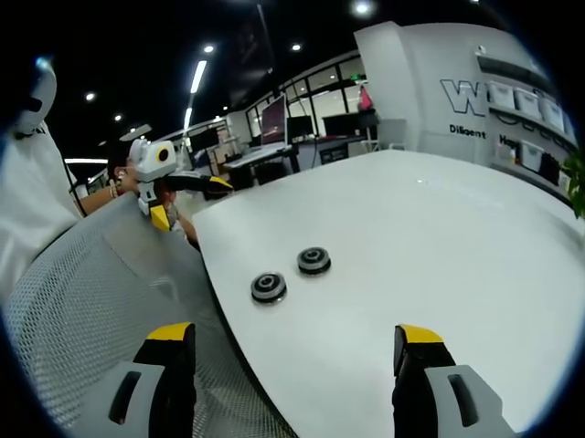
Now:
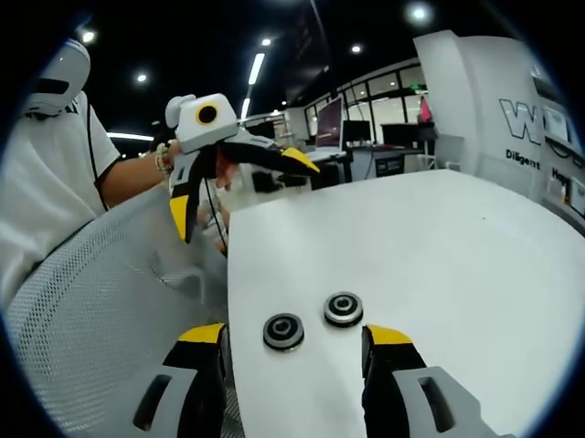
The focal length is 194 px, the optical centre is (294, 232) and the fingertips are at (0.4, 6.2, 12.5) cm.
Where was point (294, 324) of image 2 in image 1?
[276, 278]
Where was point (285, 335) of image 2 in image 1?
[270, 287]
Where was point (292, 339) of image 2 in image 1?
[277, 290]
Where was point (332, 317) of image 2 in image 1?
[305, 266]
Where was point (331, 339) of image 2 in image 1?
[307, 285]
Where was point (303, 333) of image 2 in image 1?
[285, 284]
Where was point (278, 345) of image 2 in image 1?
[265, 297]
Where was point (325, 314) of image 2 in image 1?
[299, 265]
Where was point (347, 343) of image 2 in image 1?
[323, 285]
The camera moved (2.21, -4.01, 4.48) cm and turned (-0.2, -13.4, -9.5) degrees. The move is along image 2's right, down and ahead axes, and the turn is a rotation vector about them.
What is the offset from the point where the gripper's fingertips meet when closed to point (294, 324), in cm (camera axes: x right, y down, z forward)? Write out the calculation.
Same point in image 1: (276, 278)
Lens distortion: too large to triangulate
Depth by eye ≈ 18.0 cm
Right of the camera ≈ 0.0 cm
Down from the camera ≈ 9.3 cm
From the fingertips = (right, down, depth) − fingertips = (0.0, 9.3, 18.0) − (0.4, 6.2, 12.5) = (-0.4, 3.1, 5.5) cm
Is that point where the fingertips would close? no
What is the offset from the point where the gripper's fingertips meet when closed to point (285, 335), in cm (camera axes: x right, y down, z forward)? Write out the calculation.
Same point in image 1: (270, 287)
Lens distortion: too large to triangulate
Depth by eye ≈ 16.9 cm
Right of the camera ≈ -0.9 cm
Down from the camera ≈ 10.0 cm
From the fingertips = (right, down, depth) − fingertips = (-0.9, 10.0, 16.9) − (0.4, 6.2, 12.5) = (-1.3, 3.8, 4.4) cm
Is that point where the fingertips would close? no
